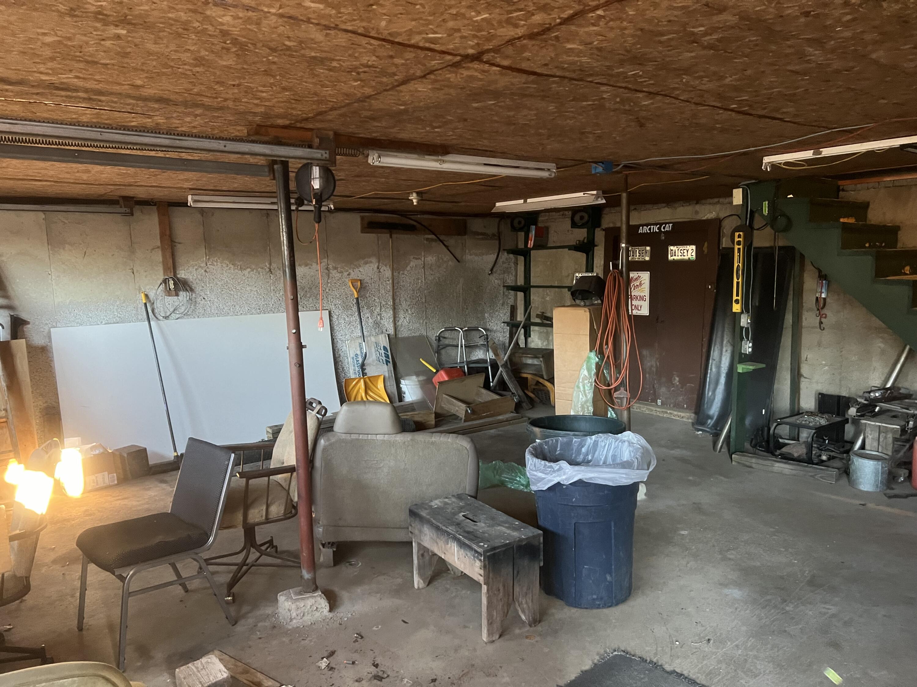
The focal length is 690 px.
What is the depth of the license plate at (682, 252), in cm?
670.6
